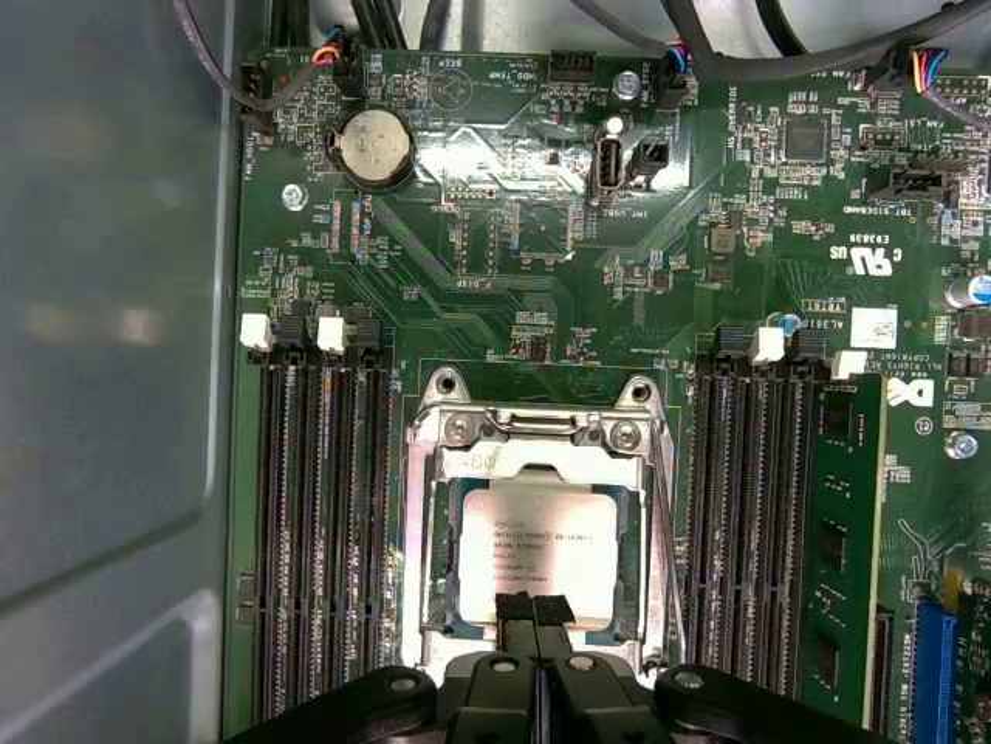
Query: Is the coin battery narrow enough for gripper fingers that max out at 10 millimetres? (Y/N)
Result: N
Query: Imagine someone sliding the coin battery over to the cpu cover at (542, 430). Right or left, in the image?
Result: right
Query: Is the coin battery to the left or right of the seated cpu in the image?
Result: left
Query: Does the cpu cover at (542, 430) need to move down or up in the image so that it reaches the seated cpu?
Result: down
